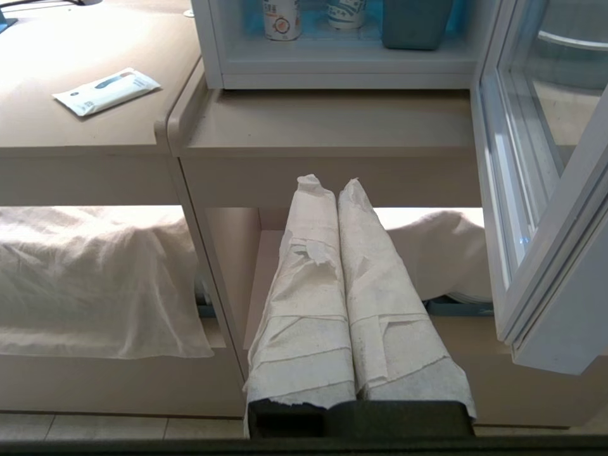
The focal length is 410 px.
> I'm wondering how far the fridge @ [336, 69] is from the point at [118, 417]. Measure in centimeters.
110.7
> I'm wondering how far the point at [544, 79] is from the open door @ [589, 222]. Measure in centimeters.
30.2
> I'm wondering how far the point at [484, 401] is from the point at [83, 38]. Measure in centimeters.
116.3
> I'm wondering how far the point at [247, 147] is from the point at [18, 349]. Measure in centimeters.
75.2
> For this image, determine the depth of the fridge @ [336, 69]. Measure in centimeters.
53.3
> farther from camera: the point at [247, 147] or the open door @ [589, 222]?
point at [247, 147]
